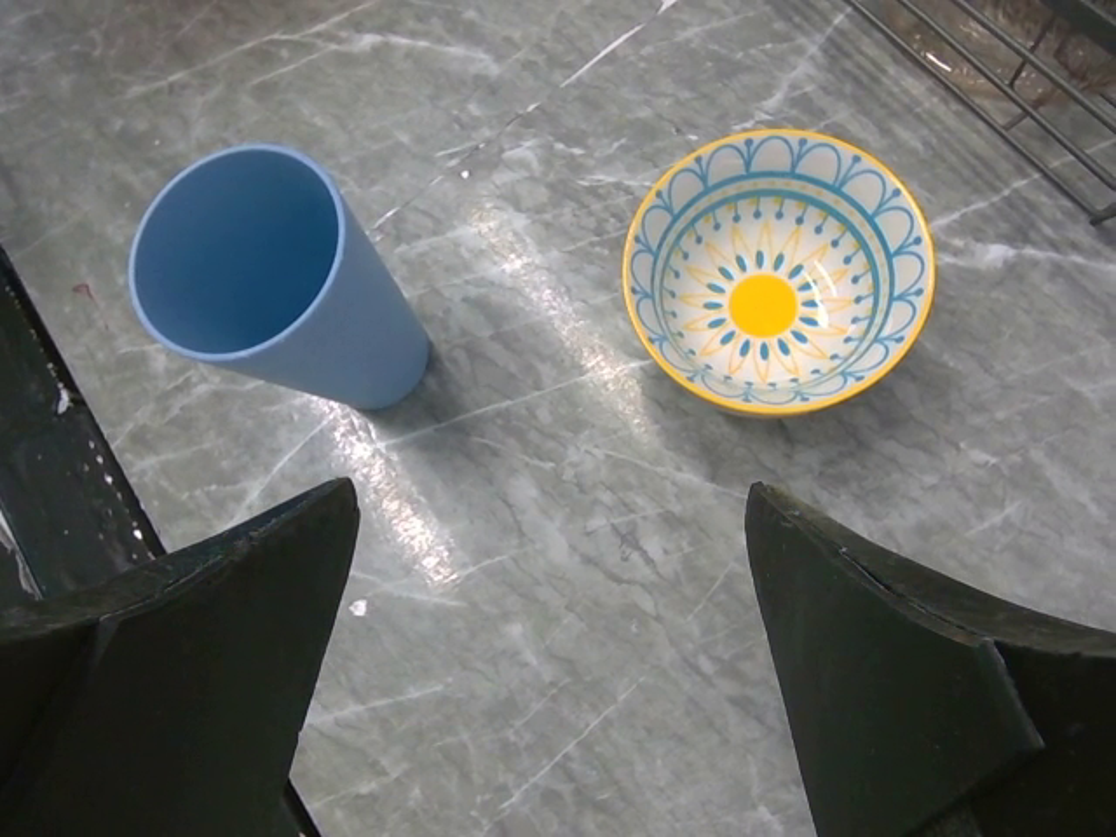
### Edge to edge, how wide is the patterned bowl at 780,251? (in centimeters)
12 cm.

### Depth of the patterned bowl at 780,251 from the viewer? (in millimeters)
321 mm.

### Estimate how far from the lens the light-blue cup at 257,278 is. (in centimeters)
31 cm.

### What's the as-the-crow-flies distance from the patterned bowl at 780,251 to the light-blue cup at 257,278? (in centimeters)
24 cm.

